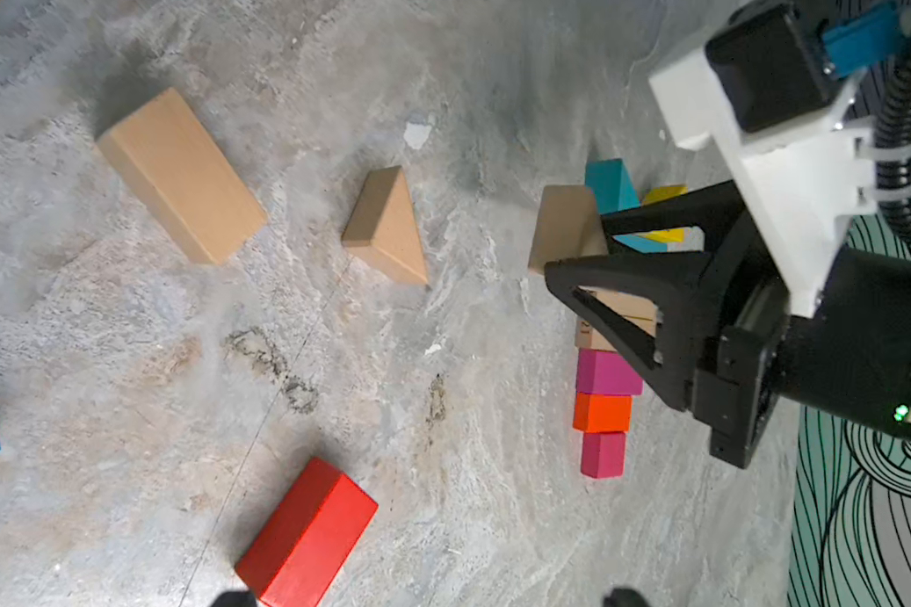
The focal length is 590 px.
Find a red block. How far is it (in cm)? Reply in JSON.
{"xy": [308, 537], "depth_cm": 26.1}
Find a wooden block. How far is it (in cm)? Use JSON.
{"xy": [162, 152], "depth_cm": 21.9}
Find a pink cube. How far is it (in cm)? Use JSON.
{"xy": [602, 444], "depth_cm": 40.9}
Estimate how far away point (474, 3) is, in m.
0.347
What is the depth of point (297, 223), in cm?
28.3
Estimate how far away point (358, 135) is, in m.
0.303
